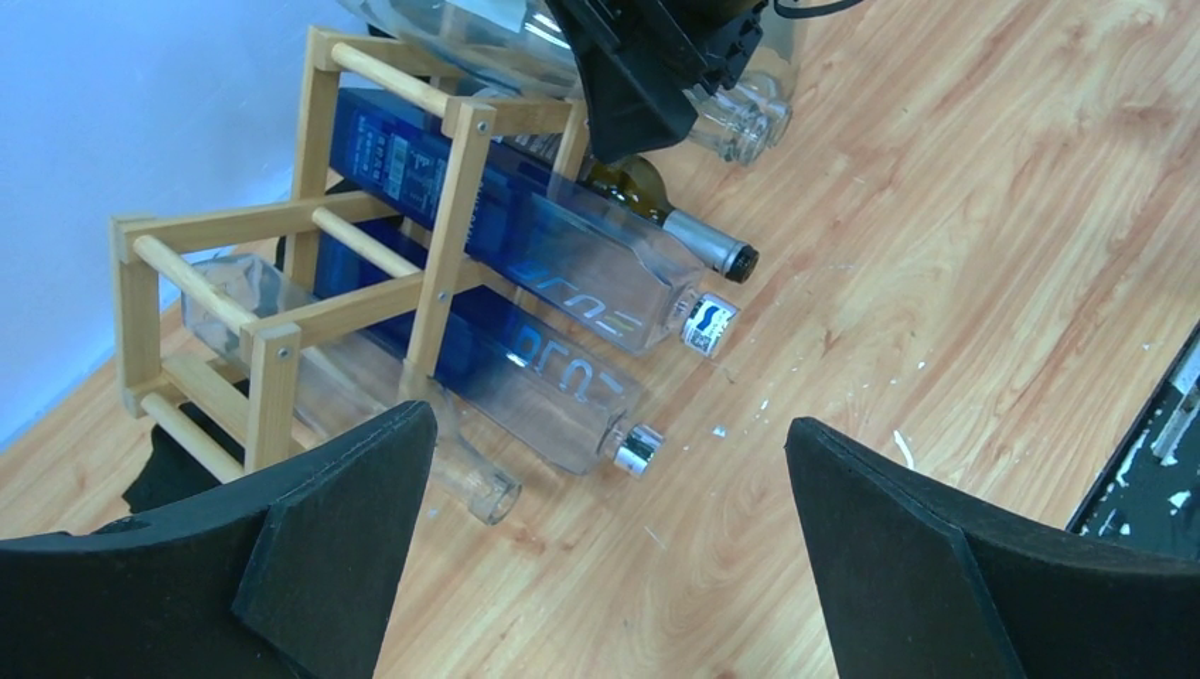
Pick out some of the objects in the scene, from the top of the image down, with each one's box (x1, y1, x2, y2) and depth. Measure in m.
- wooden bottle rack: [112, 27, 587, 482], 0.349 m
- clear glass bottle: [330, 89, 737, 356], 0.351 m
- clear glass bottle: [314, 219, 662, 475], 0.403 m
- clear glass bottle: [183, 253, 521, 525], 0.347 m

